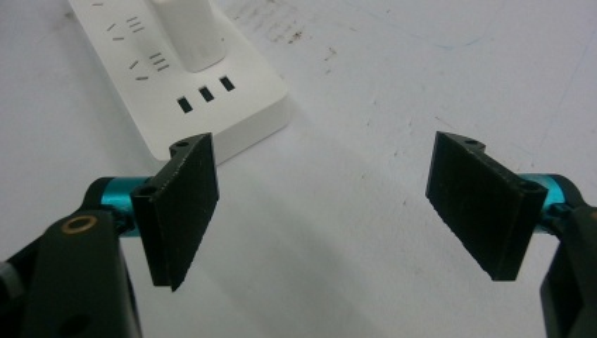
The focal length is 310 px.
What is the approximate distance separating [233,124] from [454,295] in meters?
0.148

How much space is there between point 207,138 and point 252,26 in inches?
7.09

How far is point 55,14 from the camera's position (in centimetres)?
25.6

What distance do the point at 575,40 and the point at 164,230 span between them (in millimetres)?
326

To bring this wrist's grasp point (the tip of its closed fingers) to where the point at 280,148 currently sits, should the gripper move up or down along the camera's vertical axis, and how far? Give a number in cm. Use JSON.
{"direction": "up", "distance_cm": 1.9}

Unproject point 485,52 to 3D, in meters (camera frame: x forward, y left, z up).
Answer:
(0.236, -0.145, 0.090)

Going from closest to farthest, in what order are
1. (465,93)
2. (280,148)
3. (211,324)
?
(211,324) < (280,148) < (465,93)

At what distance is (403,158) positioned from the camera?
193 mm

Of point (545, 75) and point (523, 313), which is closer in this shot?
point (523, 313)

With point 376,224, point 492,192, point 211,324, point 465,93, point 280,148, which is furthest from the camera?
point 465,93

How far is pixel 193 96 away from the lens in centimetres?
17.8

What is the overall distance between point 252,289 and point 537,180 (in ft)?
0.429

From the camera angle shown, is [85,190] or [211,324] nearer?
[211,324]

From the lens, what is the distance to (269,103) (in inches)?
6.92

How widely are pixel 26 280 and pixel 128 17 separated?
20.5 cm

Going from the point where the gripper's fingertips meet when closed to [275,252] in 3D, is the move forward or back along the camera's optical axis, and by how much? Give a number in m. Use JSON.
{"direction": "forward", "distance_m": 0.055}

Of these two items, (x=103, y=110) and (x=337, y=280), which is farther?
(x=103, y=110)

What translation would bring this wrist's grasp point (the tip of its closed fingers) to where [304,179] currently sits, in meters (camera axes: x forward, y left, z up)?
(0.074, 0.005, 0.000)

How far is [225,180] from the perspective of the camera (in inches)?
7.34

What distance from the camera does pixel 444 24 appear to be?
25.1cm

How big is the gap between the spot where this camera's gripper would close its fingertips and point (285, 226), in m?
0.069

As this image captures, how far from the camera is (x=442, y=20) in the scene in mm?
253

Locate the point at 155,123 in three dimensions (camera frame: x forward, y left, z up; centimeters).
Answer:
(16.9, 7.9, 2.5)

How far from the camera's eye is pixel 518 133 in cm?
20.2

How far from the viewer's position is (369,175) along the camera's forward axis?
0.617ft

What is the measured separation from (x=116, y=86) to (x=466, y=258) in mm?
224

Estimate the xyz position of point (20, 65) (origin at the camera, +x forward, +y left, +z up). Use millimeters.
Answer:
(229, 209, 78)
